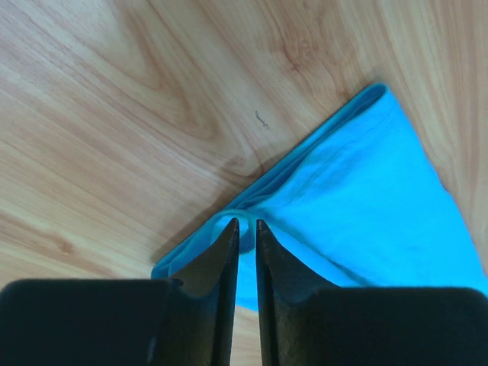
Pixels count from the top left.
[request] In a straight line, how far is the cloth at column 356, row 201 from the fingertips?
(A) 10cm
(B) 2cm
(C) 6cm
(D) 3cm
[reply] A
